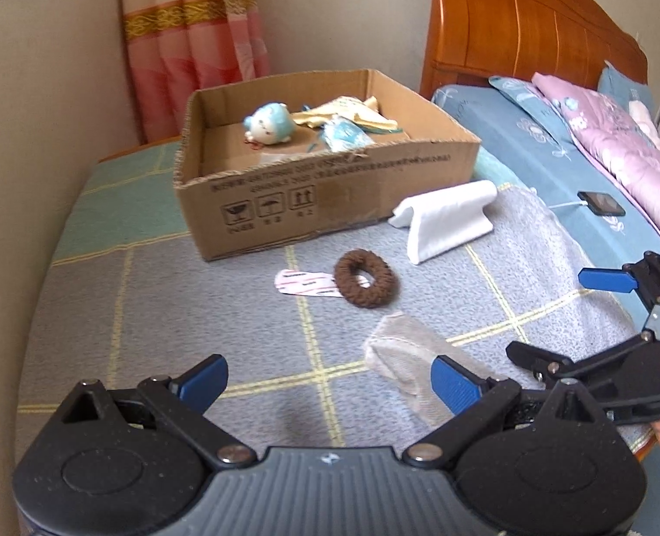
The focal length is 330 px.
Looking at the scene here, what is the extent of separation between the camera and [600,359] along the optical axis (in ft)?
0.390

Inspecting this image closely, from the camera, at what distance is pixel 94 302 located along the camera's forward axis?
0.218 metres

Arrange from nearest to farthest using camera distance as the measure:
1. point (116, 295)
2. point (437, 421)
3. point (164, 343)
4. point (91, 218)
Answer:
point (437, 421) < point (164, 343) < point (116, 295) < point (91, 218)

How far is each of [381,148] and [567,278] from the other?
0.670 ft

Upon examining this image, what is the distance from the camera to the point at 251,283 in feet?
0.767

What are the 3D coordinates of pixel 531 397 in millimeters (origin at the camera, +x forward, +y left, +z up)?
(81, -63, -39)

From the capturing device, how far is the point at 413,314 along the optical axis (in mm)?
221

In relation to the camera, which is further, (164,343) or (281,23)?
(281,23)

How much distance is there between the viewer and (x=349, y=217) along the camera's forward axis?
0.262 meters

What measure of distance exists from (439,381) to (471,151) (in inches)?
8.18

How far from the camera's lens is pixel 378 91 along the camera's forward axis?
1.292 feet

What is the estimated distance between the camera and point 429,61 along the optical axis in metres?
0.928

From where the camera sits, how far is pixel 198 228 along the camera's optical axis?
218 mm

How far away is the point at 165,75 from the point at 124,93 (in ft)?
0.329

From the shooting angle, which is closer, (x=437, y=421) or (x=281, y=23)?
(x=437, y=421)

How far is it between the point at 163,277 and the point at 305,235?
4.78 inches

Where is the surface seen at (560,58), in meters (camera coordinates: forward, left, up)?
(0.894, -0.979, 0.910)

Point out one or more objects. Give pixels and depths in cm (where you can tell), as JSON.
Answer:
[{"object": "open cardboard box", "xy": [333, 194], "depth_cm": 23.9}, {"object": "small pink-and-white packet", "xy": [303, 283], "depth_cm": 23.3}, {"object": "beige sock", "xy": [403, 359]}, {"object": "folded white cloth", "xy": [449, 220], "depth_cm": 24.5}, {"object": "blue-and-white plush toy", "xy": [270, 123], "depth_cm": 31.3}, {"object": "yellow cloth", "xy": [346, 109], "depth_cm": 35.9}]
